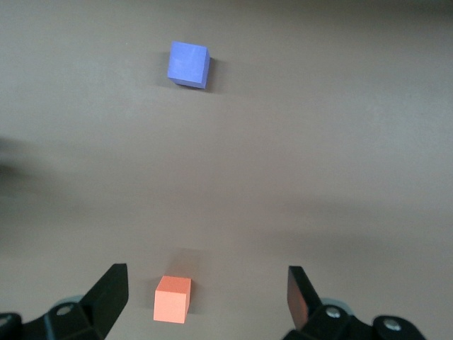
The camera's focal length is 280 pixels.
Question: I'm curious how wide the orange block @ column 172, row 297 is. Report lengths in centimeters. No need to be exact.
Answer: Maybe 7 cm.

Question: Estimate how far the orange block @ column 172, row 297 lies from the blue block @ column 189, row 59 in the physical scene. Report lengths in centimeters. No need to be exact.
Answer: About 44 cm, straight-line.

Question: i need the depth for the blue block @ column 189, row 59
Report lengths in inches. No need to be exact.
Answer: 18 in, roughly.

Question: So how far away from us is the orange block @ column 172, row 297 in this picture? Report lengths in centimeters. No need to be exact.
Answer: It's 52 cm away.

